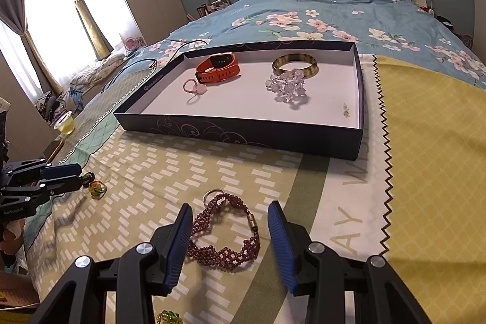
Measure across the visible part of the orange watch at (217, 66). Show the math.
Real span ≈ 6.4 cm
Edges: (195, 75), (237, 60)
Apparent span = √((237 − 195)² + (75 − 60)²) = 45 px
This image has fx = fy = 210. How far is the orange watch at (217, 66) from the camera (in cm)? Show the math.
Depth = focal length × real span / apparent span = 210 × 6.4 / 45 = 29.9 cm
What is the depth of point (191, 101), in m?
0.277
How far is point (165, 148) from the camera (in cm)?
22.6
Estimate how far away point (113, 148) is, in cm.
26.5
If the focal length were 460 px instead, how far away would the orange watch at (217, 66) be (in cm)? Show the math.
Depth = focal length × real span / apparent span = 460 × 6.4 / 45 = 65.4 cm
